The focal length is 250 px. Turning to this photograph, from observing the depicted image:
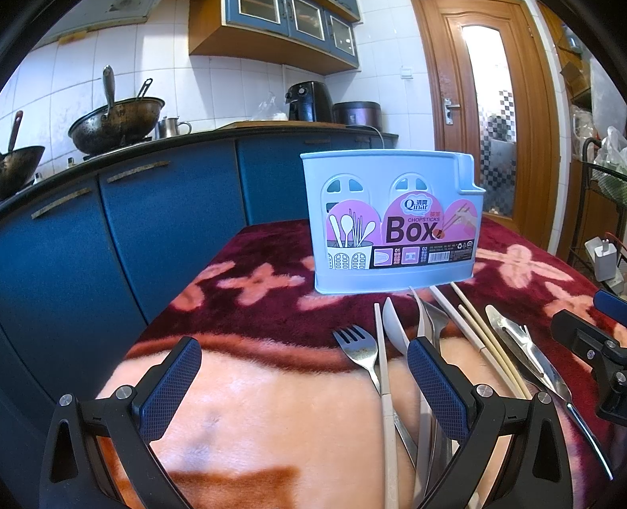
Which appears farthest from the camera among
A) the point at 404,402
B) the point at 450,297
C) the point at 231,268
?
the point at 231,268

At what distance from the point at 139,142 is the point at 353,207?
78.4 centimetres

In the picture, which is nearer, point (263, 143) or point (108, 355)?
point (108, 355)

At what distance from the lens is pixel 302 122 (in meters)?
0.788

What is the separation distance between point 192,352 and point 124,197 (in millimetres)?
504

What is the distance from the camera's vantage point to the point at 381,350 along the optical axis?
15.1 centimetres

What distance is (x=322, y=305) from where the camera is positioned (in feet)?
0.740

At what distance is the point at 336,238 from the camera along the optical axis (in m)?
0.230

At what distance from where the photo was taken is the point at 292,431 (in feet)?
0.358

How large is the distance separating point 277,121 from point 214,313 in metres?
0.665

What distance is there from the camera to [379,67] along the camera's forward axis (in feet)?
4.250

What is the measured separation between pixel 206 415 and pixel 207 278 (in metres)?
0.216

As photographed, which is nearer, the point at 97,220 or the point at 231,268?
the point at 231,268

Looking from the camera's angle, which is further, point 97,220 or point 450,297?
point 97,220

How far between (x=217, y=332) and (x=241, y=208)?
0.542m

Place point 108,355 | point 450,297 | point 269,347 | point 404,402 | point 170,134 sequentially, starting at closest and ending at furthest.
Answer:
point 404,402 < point 269,347 < point 450,297 < point 108,355 < point 170,134

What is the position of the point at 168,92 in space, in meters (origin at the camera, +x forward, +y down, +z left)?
(0.780, -0.738, 0.634)

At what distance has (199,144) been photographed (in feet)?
1.728

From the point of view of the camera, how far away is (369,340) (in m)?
0.162

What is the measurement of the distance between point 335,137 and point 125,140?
0.805 m

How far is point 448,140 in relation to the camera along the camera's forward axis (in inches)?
49.84

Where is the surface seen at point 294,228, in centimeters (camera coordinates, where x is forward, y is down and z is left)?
(46.8, -5.0, 3.6)

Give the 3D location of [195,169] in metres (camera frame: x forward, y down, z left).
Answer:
(0.537, -0.214, 0.290)
